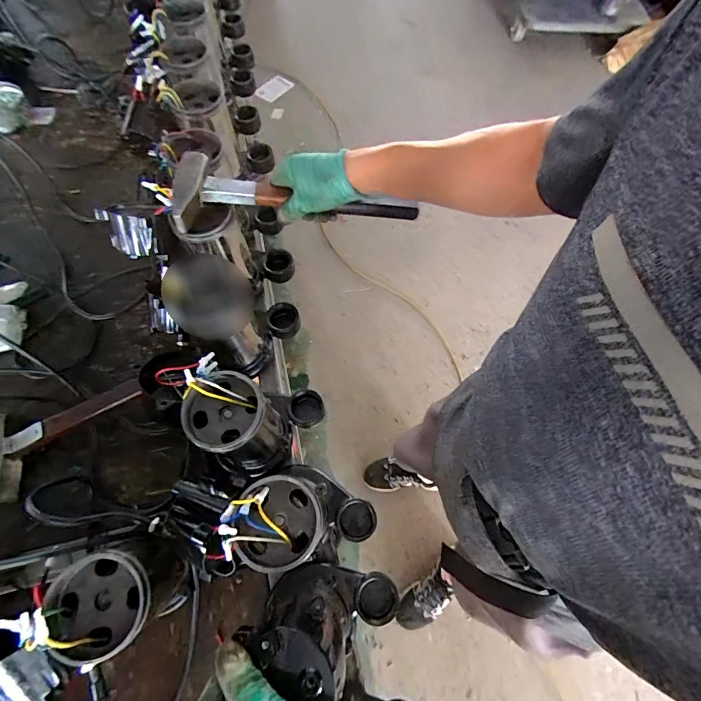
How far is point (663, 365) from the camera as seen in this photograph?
0.618 ft

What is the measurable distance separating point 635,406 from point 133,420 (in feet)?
2.029

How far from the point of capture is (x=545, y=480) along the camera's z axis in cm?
26.9

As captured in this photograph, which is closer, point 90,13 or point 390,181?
point 390,181

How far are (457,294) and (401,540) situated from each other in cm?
95.9

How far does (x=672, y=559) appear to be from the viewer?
0.184m

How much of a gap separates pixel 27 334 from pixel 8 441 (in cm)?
17.2

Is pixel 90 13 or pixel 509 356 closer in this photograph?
pixel 509 356

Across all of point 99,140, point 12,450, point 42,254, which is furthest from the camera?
point 99,140

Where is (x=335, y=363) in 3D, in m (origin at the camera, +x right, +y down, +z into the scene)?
(-0.056, 0.048, 1.469)

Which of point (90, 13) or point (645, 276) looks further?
point (90, 13)

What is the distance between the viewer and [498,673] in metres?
1.124

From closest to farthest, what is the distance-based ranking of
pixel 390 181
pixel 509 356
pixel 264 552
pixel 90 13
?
pixel 509 356
pixel 264 552
pixel 390 181
pixel 90 13

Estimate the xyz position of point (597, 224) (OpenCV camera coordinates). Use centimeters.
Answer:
(16.1, -8.2, 25.1)

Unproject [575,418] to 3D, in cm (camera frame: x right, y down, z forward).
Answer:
(14.2, 4.3, 24.3)

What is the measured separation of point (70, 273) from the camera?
0.686 meters

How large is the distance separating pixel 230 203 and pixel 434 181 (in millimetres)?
279

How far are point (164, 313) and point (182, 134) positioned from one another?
0.279m

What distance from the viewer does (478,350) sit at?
1.533 m

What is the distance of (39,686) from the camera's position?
0.364m

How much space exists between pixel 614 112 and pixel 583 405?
220 millimetres

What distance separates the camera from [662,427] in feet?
0.618

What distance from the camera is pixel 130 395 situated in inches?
21.74
